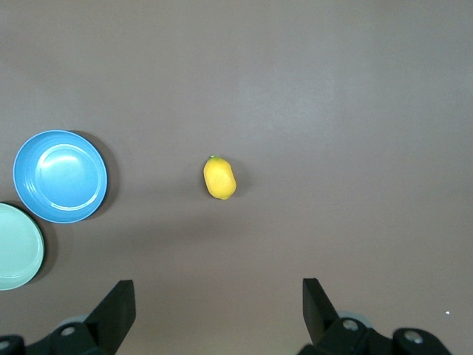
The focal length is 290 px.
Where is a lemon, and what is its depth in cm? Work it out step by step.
Pixel: (220, 183)
Edges: (212, 155), (226, 199)
Apparent span = sqrt((226 - 212)**2 + (199 - 155)**2) = 46 px
Real span ~ 9.4 cm
Distance from the camera = focal length * real span / apparent span = 290 * 9.4 / 46 = 59.3 cm
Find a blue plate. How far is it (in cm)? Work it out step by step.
Pixel: (60, 171)
Edges: (13, 176), (106, 176)
Apparent span = 106 - 13 = 93 px
Real span ~ 19.5 cm
Distance from the camera = focal length * real span / apparent span = 290 * 19.5 / 93 = 60.8 cm
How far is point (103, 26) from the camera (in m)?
0.577
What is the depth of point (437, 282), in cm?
63.9
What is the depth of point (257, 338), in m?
0.666
